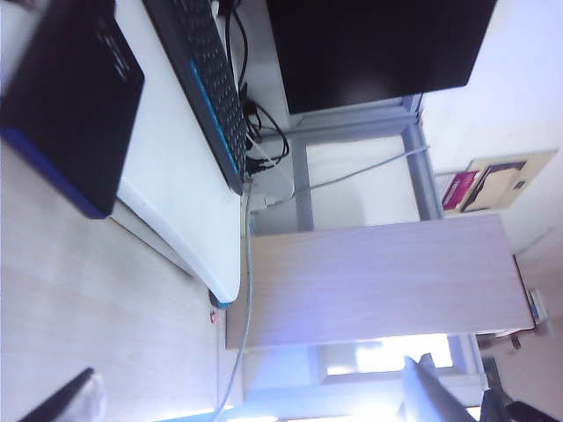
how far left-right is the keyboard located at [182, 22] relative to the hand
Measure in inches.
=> Estimate: 4 inches to the left.
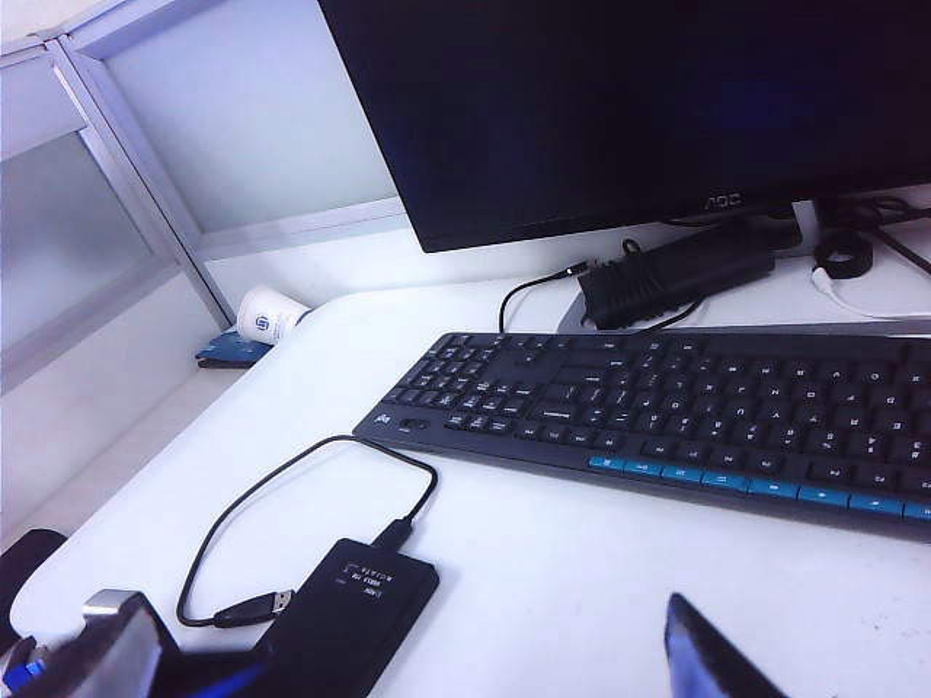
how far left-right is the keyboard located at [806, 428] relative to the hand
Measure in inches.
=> Estimate: 7 inches to the right.
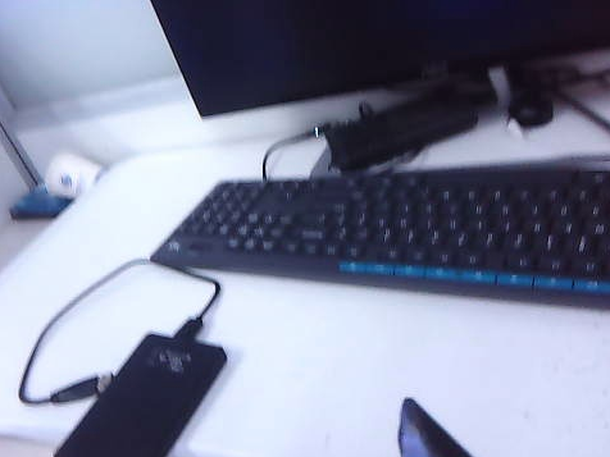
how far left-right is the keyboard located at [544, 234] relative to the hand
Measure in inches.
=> Estimate: 9 inches to the right.
